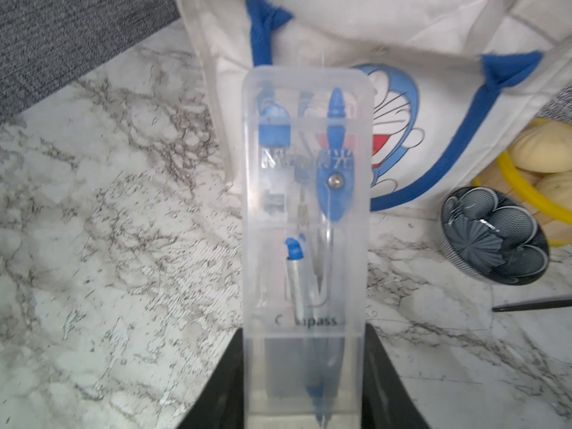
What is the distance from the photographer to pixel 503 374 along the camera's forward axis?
9.88 inches

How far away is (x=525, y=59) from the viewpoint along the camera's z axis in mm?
129

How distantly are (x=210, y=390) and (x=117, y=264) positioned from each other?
0.309 meters

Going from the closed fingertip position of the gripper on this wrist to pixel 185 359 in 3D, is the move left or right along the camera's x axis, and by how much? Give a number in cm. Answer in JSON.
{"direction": "left", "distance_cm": 11.3}

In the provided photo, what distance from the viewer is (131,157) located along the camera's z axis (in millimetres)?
394

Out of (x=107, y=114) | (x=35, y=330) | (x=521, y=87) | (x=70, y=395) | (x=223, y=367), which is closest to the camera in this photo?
(x=223, y=367)

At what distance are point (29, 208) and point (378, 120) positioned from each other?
467 mm

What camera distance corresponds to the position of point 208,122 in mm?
428

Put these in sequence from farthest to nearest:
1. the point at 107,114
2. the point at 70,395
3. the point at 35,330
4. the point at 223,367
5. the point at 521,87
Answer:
1. the point at 107,114
2. the point at 35,330
3. the point at 70,395
4. the point at 521,87
5. the point at 223,367

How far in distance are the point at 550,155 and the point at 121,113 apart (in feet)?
2.157

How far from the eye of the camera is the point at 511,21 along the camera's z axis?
206mm

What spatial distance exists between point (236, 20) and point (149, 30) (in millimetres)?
607

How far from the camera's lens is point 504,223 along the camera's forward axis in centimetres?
28.8

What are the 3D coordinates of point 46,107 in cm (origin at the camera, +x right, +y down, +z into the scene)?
(-42.6, -17.9, 44.9)

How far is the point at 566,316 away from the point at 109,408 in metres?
0.514

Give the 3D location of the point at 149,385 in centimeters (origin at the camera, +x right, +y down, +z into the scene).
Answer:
(-13.7, 16.1, 25.6)

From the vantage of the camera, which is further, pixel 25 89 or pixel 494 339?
pixel 25 89

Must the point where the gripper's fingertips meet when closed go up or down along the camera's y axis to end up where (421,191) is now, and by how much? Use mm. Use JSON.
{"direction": "up", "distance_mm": 69}

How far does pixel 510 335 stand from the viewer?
0.267 metres

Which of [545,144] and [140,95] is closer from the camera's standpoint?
[545,144]

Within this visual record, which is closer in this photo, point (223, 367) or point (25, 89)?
point (223, 367)

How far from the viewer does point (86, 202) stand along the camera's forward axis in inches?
14.08

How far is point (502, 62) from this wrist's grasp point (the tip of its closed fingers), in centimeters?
18.2

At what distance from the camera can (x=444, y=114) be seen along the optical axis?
21.1cm

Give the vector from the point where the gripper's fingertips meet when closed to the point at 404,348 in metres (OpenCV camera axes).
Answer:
(0.127, 0.091, 0.168)

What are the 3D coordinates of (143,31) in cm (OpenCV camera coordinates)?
(-34.2, -41.2, 59.0)

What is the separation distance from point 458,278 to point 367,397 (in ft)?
0.979
